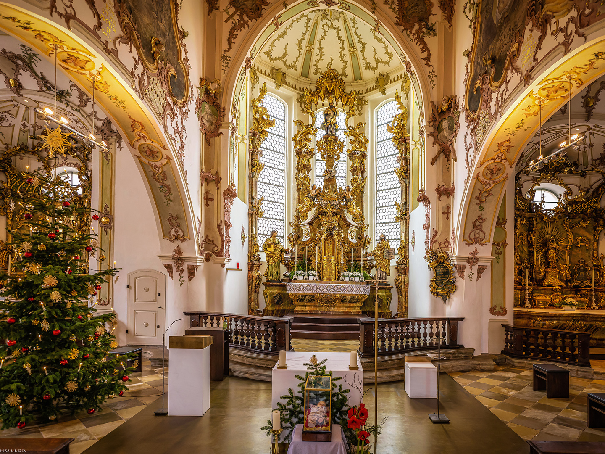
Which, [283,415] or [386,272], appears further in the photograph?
[386,272]

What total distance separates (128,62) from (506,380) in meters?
9.64

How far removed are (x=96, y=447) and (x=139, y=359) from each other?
3.82 m

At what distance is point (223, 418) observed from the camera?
593 centimetres

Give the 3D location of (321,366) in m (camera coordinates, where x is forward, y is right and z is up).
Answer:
(4.85, 0.23, -1.72)

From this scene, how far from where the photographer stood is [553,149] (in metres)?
12.5

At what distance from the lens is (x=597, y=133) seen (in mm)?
11438

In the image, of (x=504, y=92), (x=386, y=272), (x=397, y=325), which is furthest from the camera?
(x=386, y=272)

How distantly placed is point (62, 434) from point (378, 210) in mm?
13151

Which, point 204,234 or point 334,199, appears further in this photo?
point 334,199

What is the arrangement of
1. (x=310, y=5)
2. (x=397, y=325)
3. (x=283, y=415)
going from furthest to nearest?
(x=310, y=5) > (x=397, y=325) > (x=283, y=415)

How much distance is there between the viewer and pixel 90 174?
12.7m

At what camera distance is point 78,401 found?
19.3 feet

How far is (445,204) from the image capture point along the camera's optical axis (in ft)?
35.3

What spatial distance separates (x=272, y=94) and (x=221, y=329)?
36.0 ft

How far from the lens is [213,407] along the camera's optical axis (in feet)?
21.1

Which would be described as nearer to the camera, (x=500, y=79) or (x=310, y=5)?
(x=500, y=79)

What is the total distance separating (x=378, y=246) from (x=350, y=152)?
4071 mm

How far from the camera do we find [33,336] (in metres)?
5.57

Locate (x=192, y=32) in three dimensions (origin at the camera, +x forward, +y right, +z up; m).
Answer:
(9.79, -2.78, 4.89)

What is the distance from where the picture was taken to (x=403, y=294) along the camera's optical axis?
1325 cm

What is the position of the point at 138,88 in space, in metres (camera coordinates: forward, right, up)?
(7.06, -2.99, 2.51)

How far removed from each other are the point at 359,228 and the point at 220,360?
8.27m
